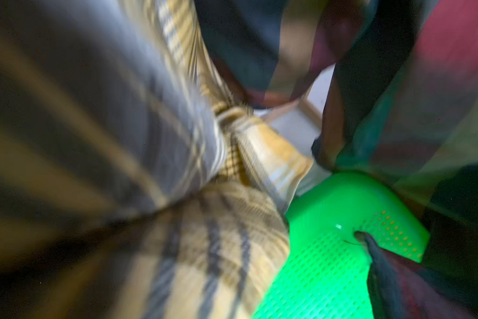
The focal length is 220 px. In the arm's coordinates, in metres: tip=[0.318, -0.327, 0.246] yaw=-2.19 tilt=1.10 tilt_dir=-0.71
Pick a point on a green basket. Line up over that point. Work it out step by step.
Green basket: at (313, 310)
Going straight down, the gripper lands at: (232, 301)
Offset right in the picture ≈ 0.107 m
Offset up in the picture ≈ -0.009 m
Picture right, in the arm's axes = (cos(yaw), sin(yaw)) = (cos(-2.19), sin(-2.19)) = (-0.580, -0.814)
Picture up, in the arm's axes = (-sin(yaw), cos(yaw)) = (0.814, -0.580)
Move = offset right × picture right + offset up × picture up = 0.107 × (-0.580, -0.814) + (-0.009) × (0.814, -0.580) = (-0.069, -0.082) m
Target = tip + move = (0.318, -0.327) + (-0.069, -0.082) = (0.249, -0.409) m
Distance to move = √((-0.069)² + (-0.082)²) = 0.107 m
Lined up already (within 0.02 m)? 0.107 ≥ 0.02, so no
